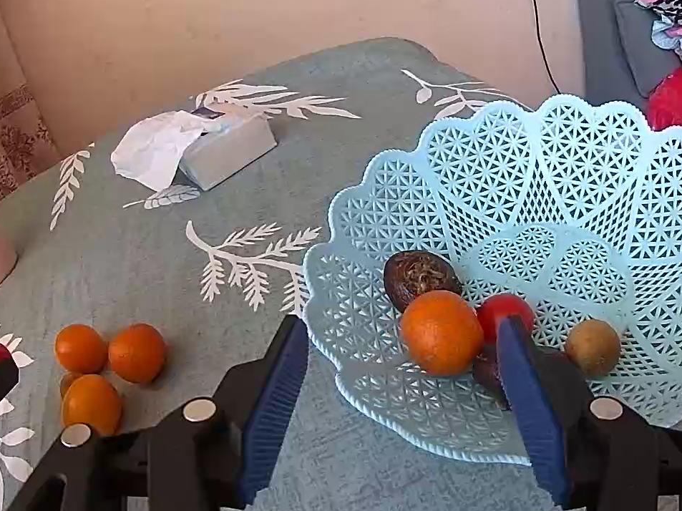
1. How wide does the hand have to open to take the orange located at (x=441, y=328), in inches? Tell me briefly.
The real-world width of the orange located at (x=441, y=328) is close to 1.3 inches.
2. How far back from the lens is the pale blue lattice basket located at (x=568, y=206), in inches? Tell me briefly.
The depth of the pale blue lattice basket located at (x=568, y=206) is 10.0 inches.
